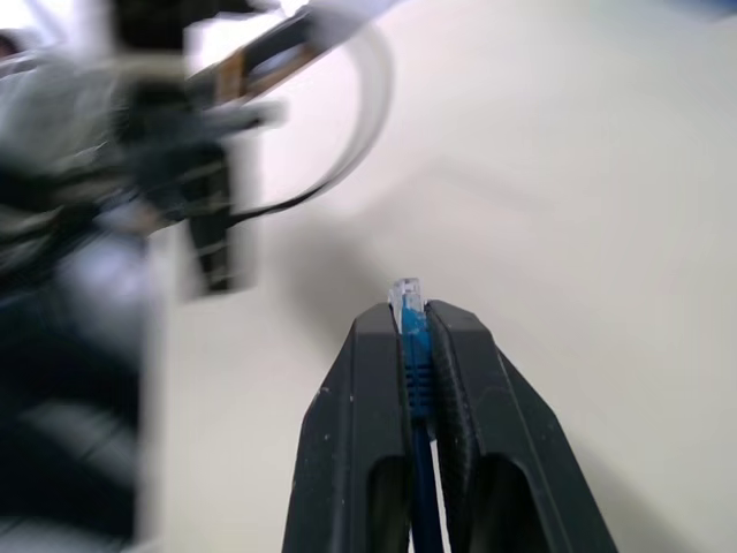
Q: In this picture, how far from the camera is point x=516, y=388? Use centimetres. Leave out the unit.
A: 6.8
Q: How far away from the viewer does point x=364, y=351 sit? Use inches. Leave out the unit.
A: 2.9
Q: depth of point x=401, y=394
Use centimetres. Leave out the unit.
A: 6.6
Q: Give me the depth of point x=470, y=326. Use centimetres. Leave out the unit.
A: 7.9
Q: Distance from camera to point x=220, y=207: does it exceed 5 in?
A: Yes
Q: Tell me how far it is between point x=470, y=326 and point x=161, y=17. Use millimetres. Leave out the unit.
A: 187
